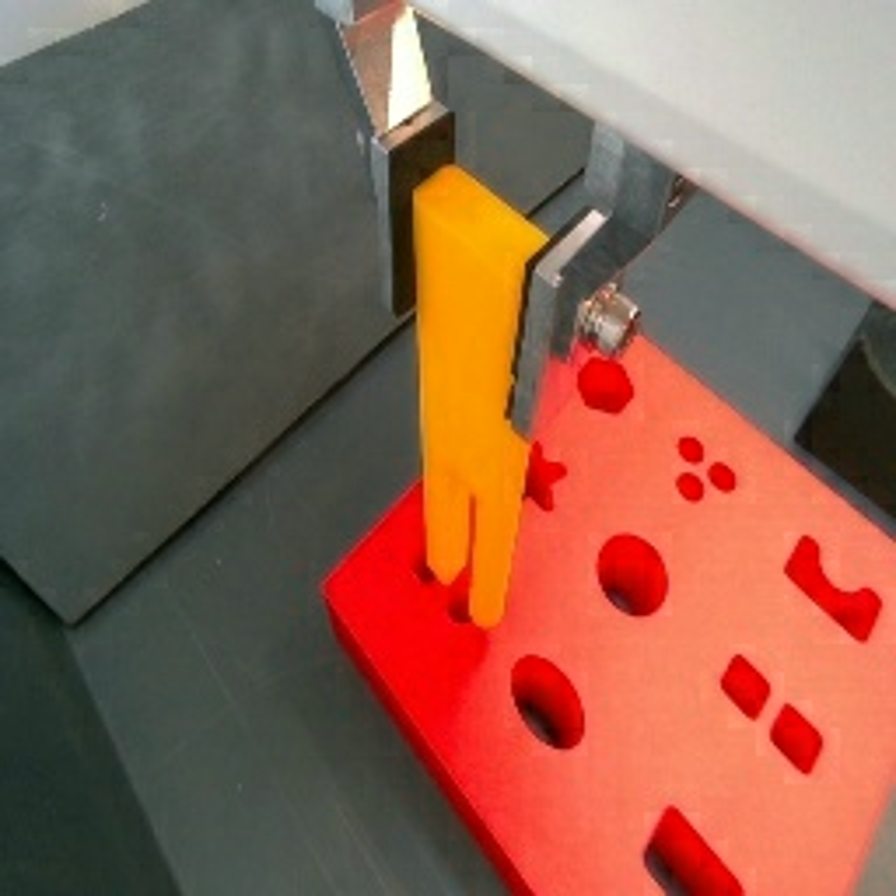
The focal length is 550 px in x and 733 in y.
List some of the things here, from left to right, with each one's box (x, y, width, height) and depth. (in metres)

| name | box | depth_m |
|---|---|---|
| dark gray flat panel | [0, 0, 588, 620] | 0.334 |
| dark gray flat panel | [0, 567, 175, 329] | 0.231 |
| red shape sorter board | [326, 340, 570, 556] | 0.256 |

